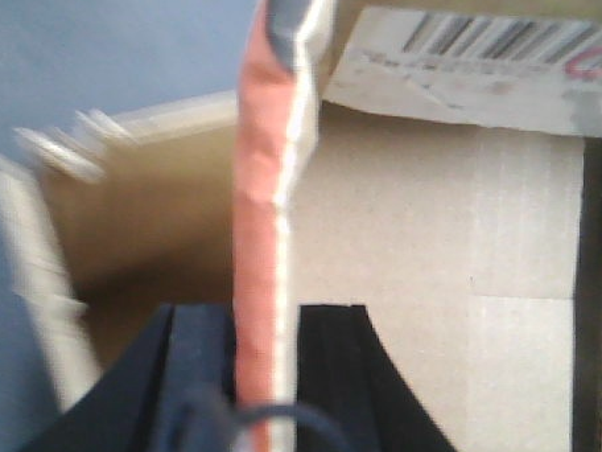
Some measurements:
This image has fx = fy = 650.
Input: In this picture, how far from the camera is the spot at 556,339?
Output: 22.3 cm
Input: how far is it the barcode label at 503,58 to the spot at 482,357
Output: 10.9 cm
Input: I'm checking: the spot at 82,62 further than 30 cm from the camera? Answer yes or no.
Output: yes
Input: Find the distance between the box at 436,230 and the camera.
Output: 20.7 cm
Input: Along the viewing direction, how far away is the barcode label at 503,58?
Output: 14.2 cm
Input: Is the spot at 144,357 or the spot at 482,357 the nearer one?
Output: the spot at 144,357
